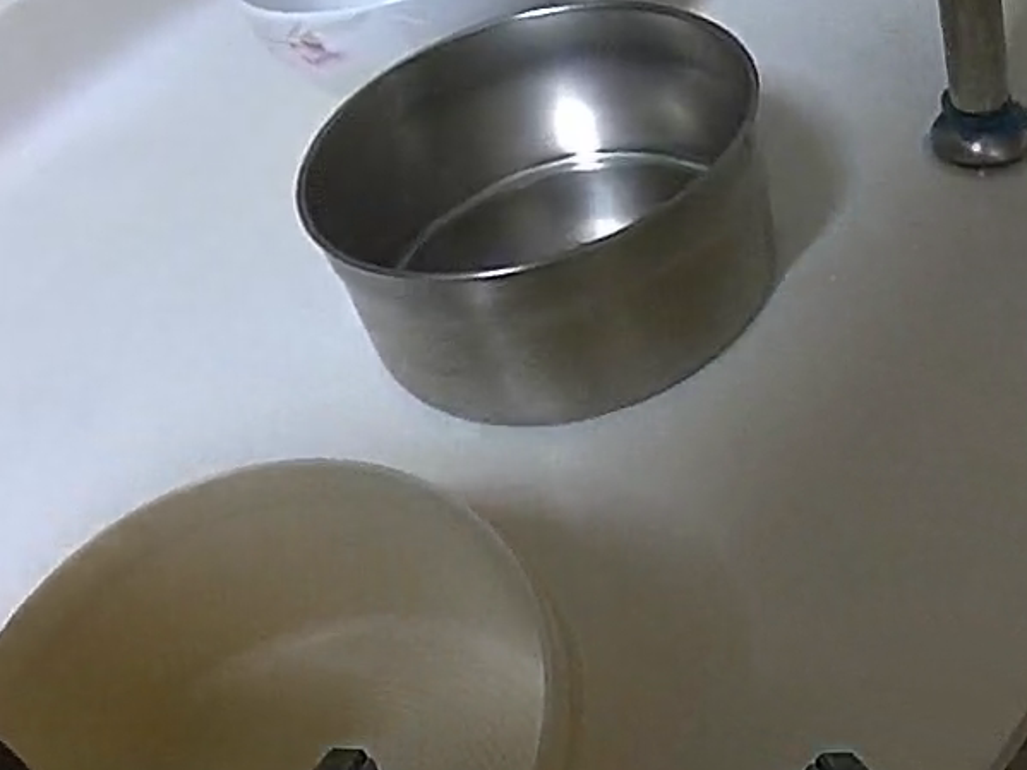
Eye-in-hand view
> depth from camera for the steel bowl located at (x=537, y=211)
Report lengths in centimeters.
35.0 centimeters from the camera.
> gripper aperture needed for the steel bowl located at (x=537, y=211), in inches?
It measures about 3.7 inches.
